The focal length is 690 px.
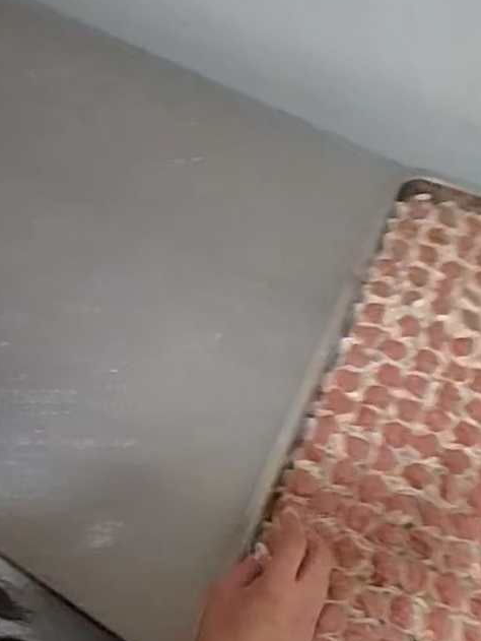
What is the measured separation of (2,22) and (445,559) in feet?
2.851

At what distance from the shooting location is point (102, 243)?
30.65 inches

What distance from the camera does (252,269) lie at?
29.59 inches

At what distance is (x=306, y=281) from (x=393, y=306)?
92 mm

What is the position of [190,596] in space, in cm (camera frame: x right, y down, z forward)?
(-4.4, 24.1, 58.9)

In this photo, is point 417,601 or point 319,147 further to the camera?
point 319,147

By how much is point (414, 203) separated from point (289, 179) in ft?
0.457

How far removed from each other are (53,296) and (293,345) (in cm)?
26.0

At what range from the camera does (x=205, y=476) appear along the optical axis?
630 mm

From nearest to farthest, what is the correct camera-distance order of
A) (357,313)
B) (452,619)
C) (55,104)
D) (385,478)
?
(452,619), (385,478), (357,313), (55,104)

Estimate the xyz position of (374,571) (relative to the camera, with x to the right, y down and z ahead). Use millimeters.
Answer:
(113, 210, 571)

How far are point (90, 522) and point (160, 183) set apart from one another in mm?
408

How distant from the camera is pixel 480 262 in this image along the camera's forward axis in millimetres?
738

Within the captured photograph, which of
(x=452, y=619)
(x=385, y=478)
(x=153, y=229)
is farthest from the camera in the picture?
(x=153, y=229)

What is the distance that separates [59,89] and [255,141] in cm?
27.1

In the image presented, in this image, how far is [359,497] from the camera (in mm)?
605

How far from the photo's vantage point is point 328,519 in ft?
1.948

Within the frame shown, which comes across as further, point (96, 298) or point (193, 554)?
point (96, 298)

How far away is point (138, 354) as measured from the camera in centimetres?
71.1

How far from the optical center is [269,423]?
2.120 feet

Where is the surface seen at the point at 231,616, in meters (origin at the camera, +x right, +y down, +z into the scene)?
(-0.006, 0.193, 0.441)

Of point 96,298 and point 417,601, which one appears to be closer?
point 417,601

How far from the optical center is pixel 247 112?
0.882 metres
